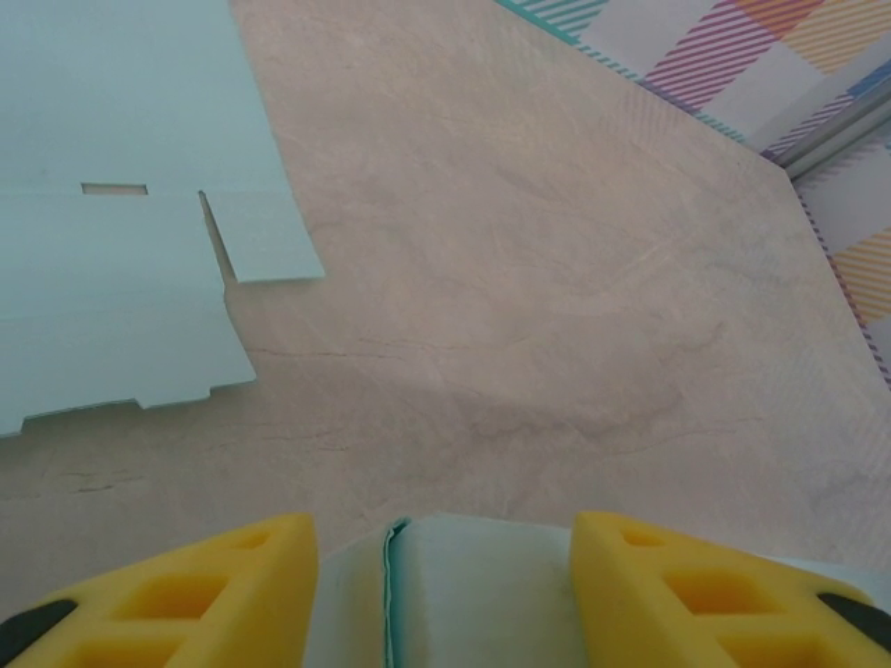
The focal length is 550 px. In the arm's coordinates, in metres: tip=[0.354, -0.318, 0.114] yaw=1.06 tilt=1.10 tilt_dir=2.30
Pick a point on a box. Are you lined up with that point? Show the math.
Box: at (474, 585)
Where the gripper would land if it went straight down: (440, 543)
Gap right in the image: about 0.005 m
Gap up in the image: about -0.006 m
Image right, in the arm's axes = (cos(yaw), sin(yaw)) = (cos(1.06), sin(1.06)) = (0.489, 0.872)
Image up, in the arm's axes = (-sin(yaw), cos(yaw)) = (-0.872, 0.489)
Move = gap right * image right + gap up * image up = 0.005 * (0.489, 0.872) + (-0.006) * (-0.872, 0.489) = (0.008, 0.001) m
New position = tip + move = (0.354, -0.318) + (0.008, 0.001) = (0.362, -0.317) m
Distance to move = sqrt(0.008^2 + 0.001^2) = 0.008 m
Lined up (within 0.02 m)? 0.008 < 0.02, so yes
